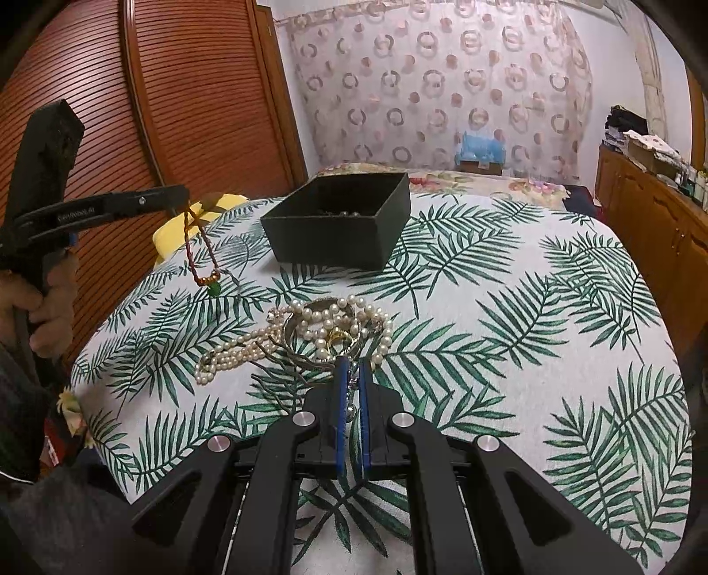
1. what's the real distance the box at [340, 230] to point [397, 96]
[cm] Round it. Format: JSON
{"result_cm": 202}
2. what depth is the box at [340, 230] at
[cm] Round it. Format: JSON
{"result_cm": 24}
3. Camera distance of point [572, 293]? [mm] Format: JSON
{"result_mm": 186}
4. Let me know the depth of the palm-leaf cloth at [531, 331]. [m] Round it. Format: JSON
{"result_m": 0.17}
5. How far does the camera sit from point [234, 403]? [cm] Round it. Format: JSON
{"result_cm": 17}
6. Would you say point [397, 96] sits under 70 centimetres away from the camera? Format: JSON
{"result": false}
